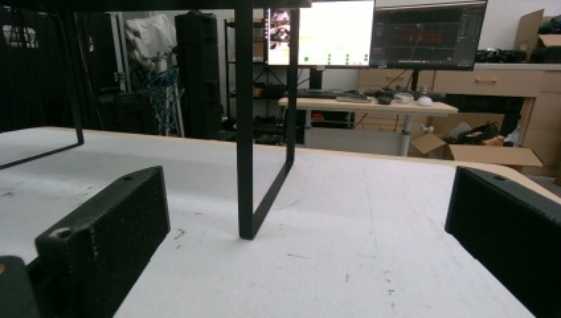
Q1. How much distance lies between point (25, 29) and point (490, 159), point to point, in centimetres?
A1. 278.9 cm.

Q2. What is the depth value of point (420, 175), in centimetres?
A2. 37.4 cm.

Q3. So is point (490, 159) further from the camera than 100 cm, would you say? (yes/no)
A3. Yes.

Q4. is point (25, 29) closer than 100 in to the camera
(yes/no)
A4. Yes.

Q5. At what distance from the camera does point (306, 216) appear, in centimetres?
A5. 27.0 cm.

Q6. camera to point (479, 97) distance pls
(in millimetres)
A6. 2133 mm.

